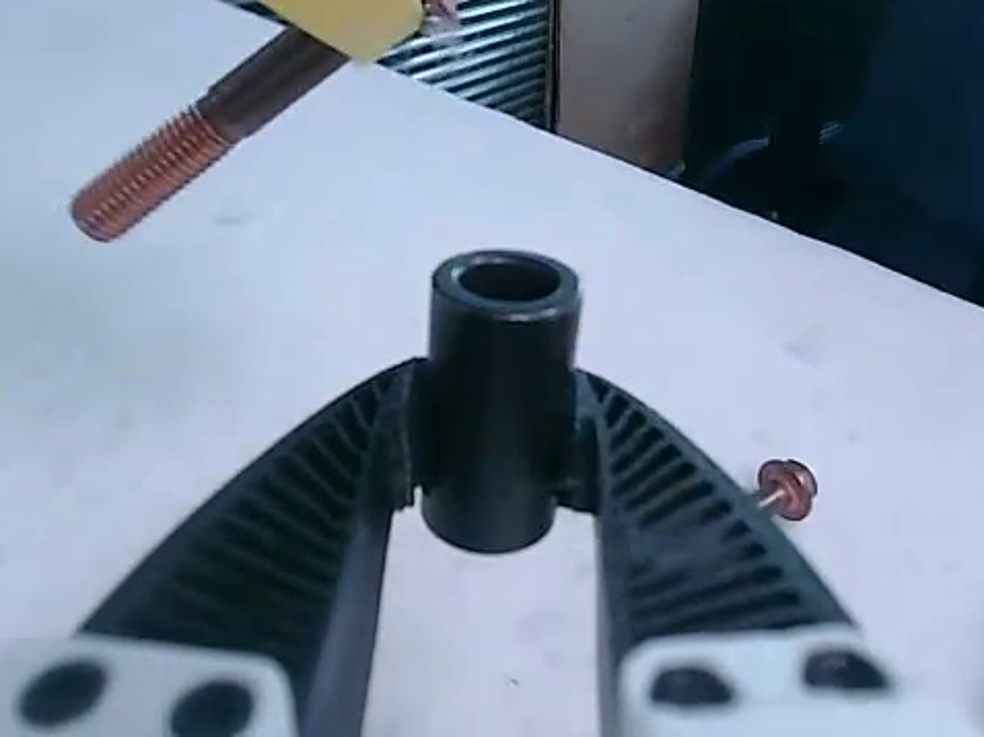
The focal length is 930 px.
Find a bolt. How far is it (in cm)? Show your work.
Location: (785, 480)
Edges: (758, 484), (815, 493)
Apparent size = sqrt((815 - 758)**2 + (493 - 484)**2) = 58 px
Actual size ~ 1.8 cm
Depth = focal length * actual size / apparent size = 930 * 1.8 / 58 = 28.9 cm
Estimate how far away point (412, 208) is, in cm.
45.6
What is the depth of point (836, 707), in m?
0.07
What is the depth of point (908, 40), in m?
0.67
